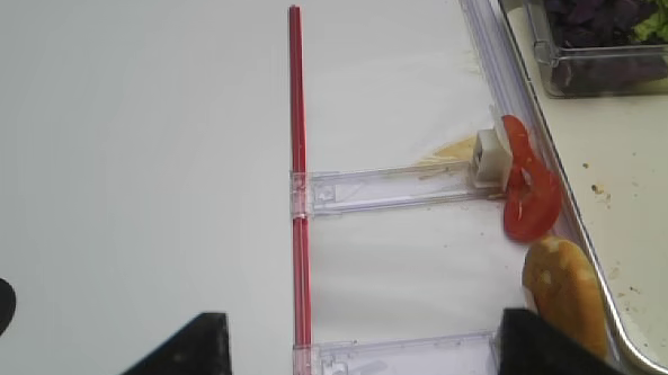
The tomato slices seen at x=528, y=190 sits 0.283 m from the gripper's fingertips.
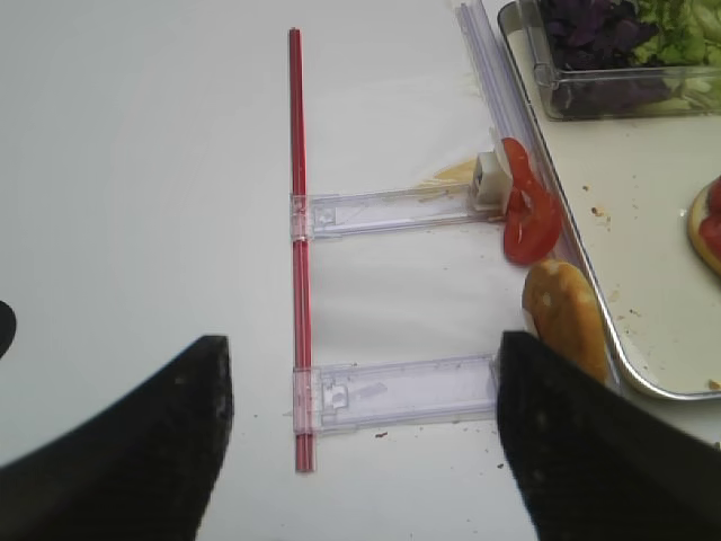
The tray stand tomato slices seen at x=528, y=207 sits 0.284 m from the gripper's fingertips.
